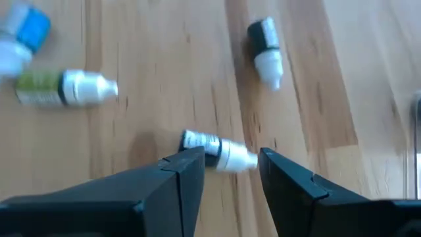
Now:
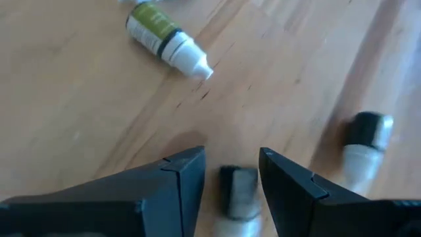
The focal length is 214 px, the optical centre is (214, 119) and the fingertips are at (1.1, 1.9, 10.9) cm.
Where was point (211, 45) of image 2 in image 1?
[102, 65]
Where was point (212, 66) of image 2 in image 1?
[115, 79]
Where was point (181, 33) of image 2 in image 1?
[67, 76]
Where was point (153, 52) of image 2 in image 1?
[59, 103]
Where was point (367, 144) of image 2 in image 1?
[264, 48]
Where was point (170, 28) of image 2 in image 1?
[56, 77]
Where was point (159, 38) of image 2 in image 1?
[54, 90]
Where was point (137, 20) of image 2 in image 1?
[25, 91]
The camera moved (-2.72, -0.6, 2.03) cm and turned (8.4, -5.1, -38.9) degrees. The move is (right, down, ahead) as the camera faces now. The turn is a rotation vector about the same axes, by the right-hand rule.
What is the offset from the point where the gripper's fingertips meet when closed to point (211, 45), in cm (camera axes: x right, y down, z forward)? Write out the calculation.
Same point in image 1: (102, 65)
Lens distortion: small
Corrected for the turn = (102, 65) rotated by (-8.4, 5.1, 38.9) degrees = (172, 49)
Shift in x = 172 - 211 = -39 px
Pixels from centre = 172 - 214 = -42 px
Depth = (focal length · move right - pixels from centre · move ahead) / shift = (214 · (-2.72) - (-42) · 2.03) / (-39) = (-582.08 - (-85.26)) / (-39) = -496.82 / (-39) = 12.7 cm
Right of the camera = (x - centre x) · depth / focal length = (211 - 214) · 12.7 / 214 = -0.2 cm
Down from the camera = (y - centre y) · depth / focal length = (45 - 119) · 12.7 / 214 = -4.4 cm
Offset = (right, down, depth) - fingertips = (-0.2, -4.4, 12.7) - (1.1, 1.9, 10.9) = (-1.3, -6.3, 1.8) cm
Between the fingers? no
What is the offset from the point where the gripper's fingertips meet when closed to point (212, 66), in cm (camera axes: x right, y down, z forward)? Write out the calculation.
Same point in image 1: (115, 79)
Lens distortion: small
Corrected for the turn = (115, 79) rotated by (-8.4, 5.1, 38.9) degrees = (173, 66)
Shift in x = 173 - 212 = -39 px
Pixels from centre = 173 - 214 = -41 px
Depth = (focal length · move right - pixels from centre · move ahead) / shift = (214 · (-2.72) - (-41) · 2.03) / (-39) = (-582.08 - (-83.23)) / (-39) = -498.85 / (-39) = 12.8 cm
Right of the camera = (x - centre x) · depth / focal length = (212 - 214) · 12.8 / 214 = -0.1 cm
Down from the camera = (y - centre y) · depth / focal length = (66 - 119) · 12.8 / 214 = -3.2 cm
Offset = (right, down, depth) - fingertips = (-0.1, -3.2, 12.8) - (1.1, 1.9, 10.9) = (-1.2, -5.1, 1.9) cm
Between the fingers? no
